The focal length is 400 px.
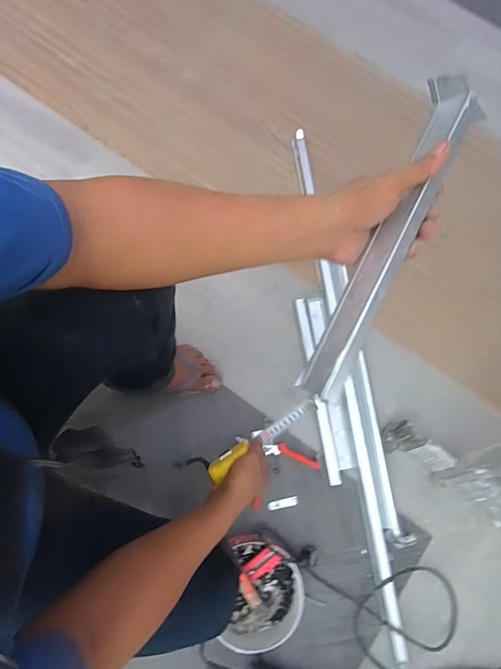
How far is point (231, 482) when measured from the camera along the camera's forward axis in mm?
553

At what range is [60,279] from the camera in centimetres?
36.2

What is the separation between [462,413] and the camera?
0.863 metres

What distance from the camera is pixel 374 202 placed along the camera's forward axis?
393 millimetres

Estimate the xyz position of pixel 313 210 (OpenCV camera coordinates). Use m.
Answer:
(0.057, -0.115, 0.392)

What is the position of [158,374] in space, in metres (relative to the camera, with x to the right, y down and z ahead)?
(-0.174, 0.080, 0.728)

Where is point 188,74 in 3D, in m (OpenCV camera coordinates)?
(-0.171, -0.672, 1.071)

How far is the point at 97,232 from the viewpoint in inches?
13.68

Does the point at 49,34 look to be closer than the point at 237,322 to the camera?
No

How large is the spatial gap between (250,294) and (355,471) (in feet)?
1.453

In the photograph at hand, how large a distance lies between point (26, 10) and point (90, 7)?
0.159 m

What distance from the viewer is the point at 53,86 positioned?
1006 millimetres

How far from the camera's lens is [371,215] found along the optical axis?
1.305 feet

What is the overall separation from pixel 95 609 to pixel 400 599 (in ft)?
2.042

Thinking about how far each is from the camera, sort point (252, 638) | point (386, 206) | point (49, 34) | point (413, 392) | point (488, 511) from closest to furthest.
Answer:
point (386, 206), point (252, 638), point (488, 511), point (413, 392), point (49, 34)

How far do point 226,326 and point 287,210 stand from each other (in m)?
0.541

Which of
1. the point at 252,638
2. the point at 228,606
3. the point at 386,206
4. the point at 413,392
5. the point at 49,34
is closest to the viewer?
the point at 386,206

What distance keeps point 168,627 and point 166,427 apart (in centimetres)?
35.4

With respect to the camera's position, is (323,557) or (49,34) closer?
(323,557)

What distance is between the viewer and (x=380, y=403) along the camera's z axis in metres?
0.932

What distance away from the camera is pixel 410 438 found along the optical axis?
2.589ft

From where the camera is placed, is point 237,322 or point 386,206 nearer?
point 386,206

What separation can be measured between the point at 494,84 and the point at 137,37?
104.4 centimetres
